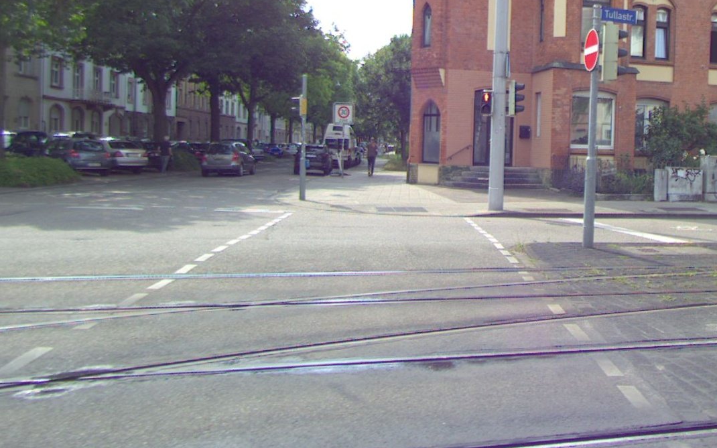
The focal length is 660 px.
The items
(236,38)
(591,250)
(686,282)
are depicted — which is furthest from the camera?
(236,38)

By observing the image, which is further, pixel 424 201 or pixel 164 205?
pixel 424 201

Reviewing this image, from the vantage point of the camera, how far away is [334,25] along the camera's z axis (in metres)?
60.8

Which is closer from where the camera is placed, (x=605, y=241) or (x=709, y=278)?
(x=709, y=278)

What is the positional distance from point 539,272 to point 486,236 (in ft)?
9.82

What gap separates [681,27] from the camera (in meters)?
24.8

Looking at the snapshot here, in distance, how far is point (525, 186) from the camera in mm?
22301

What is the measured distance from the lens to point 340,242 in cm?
970

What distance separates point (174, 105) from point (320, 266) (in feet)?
251

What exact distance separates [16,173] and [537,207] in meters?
15.8

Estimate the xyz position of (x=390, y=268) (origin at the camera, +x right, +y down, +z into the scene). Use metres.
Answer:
(0.39, 0.50, 7.86)

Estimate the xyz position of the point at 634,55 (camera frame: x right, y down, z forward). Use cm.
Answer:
(1105, -646, 2475)

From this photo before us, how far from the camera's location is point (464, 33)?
938 inches

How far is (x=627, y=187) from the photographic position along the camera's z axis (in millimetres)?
19696

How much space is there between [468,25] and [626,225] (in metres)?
13.0

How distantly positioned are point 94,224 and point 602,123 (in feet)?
59.9

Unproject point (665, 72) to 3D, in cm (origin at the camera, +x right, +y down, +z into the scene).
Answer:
(1247, -586, 2500)

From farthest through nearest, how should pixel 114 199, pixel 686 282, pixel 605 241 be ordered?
pixel 114 199, pixel 605 241, pixel 686 282

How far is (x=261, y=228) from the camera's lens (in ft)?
37.5

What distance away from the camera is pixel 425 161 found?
81.7 ft

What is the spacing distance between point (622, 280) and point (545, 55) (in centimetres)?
1738

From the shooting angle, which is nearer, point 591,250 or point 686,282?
point 686,282

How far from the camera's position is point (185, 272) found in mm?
7677
